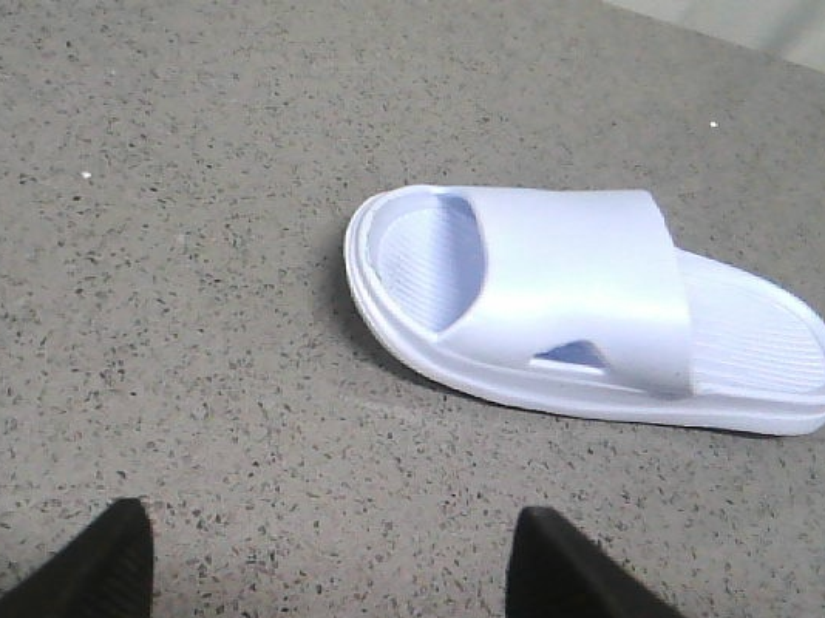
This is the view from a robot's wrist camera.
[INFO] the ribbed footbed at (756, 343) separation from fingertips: 28.5 cm
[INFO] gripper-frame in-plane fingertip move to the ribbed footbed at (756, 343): right: 18.4 cm, down: 4.7 cm
